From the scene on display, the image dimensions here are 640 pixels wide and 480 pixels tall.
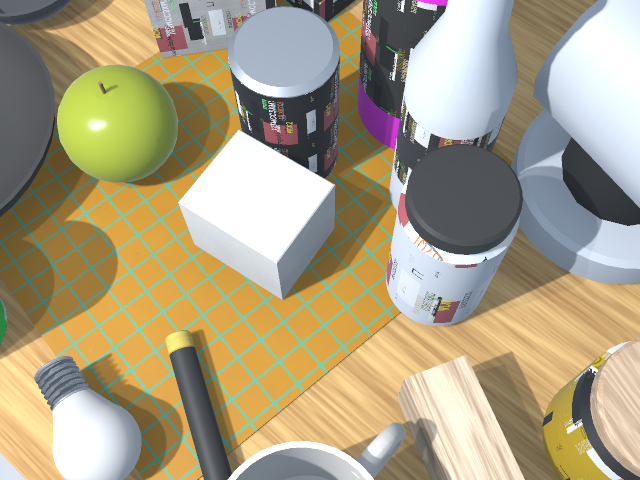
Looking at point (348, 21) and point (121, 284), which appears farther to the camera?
point (348, 21)

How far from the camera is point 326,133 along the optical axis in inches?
19.25

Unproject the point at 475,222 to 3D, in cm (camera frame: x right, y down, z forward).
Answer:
(7.9, -0.9, 38.7)

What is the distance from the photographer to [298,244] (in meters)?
0.469

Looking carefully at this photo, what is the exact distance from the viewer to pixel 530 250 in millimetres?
523

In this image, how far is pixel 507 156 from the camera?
1.818 feet

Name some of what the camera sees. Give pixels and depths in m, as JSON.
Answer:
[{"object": "mug", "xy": [321, 460], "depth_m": 0.397}, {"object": "bulb", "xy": [87, 426], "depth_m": 0.426}]

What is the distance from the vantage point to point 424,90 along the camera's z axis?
40.4cm

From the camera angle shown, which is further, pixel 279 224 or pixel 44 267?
pixel 44 267

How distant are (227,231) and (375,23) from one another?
0.153 m

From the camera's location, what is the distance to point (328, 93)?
45.2 cm

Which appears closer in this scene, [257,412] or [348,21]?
[257,412]

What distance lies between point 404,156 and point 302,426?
0.180 m

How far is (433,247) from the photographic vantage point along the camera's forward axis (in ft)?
1.309

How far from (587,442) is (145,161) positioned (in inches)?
12.53

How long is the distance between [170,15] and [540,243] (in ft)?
1.007

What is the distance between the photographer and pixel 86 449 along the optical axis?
0.421m

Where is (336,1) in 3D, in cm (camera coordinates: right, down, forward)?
(1.3, -18.6, 59.3)
